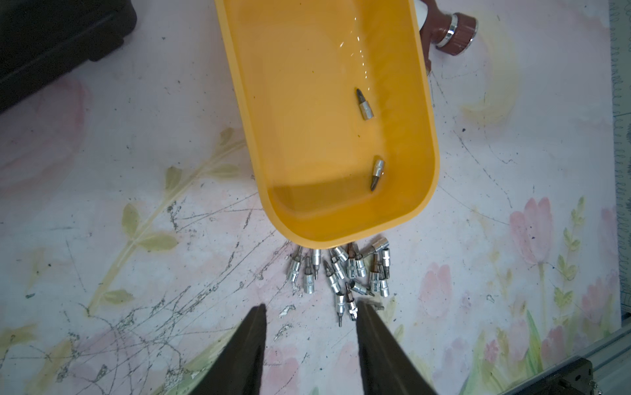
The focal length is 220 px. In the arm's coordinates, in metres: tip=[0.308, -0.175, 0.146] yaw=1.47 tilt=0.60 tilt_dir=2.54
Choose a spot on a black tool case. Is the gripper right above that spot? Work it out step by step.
Black tool case: at (53, 33)
Where the gripper would land: (270, 253)
Error right in the picture ≈ -0.140 m
Error up in the picture ≈ 0.146 m
Picture right, in the arm's axes = (cos(yaw), sin(yaw)) = (cos(1.47), sin(1.47)) = (0.101, 0.995)
Picture up, in the arm's axes = (-sin(yaw), cos(yaw)) = (-0.995, 0.101)
Move = error right × picture right + error up × picture up = -0.140 × (0.101, 0.995) + 0.146 × (-0.995, 0.101) = (-0.159, -0.125) m
New position = tip + move = (0.308, -0.175) + (-0.159, -0.125) = (0.149, -0.300) m
Length of the move = √((-0.159)² + (-0.125)²) = 0.202 m
Lined up (within 0.02 m)? 0.202 ≥ 0.02, so no
